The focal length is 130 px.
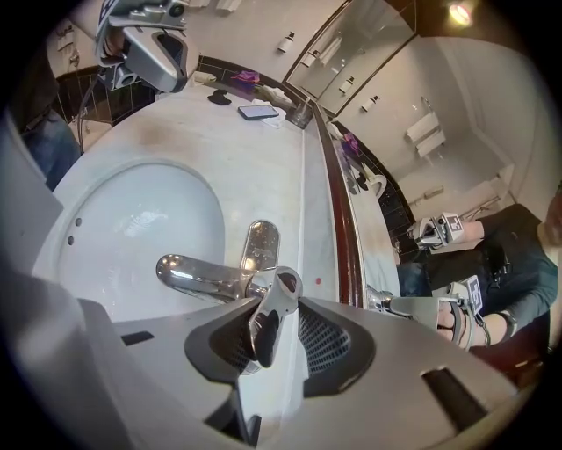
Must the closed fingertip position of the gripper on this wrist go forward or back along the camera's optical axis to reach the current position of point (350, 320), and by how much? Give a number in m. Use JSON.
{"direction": "back", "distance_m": 0.049}

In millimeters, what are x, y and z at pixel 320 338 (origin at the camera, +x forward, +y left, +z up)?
(72, -25, -77)

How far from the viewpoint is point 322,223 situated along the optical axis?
25.0 cm

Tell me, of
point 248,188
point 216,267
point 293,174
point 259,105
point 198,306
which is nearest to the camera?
point 216,267

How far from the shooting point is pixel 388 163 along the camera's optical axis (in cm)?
112.9

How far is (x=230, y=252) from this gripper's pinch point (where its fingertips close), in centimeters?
13.7

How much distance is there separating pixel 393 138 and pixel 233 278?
1.60 meters

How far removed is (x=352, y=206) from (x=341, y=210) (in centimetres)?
2.0

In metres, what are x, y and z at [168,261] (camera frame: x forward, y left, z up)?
(0.092, 0.099, -0.031)

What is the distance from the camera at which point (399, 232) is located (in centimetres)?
129.8

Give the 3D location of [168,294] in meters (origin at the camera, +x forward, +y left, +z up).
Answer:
(0.148, 0.171, -0.103)

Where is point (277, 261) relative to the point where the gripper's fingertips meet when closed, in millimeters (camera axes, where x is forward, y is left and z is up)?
(139, 3, -14)

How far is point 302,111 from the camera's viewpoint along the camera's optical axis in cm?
55.6

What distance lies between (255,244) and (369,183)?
3.014ft

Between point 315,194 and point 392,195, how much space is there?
1.64m

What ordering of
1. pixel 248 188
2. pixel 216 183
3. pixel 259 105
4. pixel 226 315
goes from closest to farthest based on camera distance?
pixel 226 315 → pixel 216 183 → pixel 248 188 → pixel 259 105

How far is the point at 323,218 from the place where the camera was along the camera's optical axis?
0.831 ft

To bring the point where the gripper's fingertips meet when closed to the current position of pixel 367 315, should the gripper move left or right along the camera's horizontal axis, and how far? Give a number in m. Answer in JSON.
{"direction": "right", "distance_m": 0.055}

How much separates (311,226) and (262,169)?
0.652 ft

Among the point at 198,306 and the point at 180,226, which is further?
the point at 180,226

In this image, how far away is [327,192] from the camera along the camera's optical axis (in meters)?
0.27

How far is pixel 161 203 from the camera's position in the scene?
0.20m

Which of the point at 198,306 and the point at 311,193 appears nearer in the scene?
the point at 198,306

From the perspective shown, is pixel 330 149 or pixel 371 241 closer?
pixel 330 149

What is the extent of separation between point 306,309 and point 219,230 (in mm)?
208

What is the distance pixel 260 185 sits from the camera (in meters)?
0.31

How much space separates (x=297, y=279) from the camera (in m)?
0.14
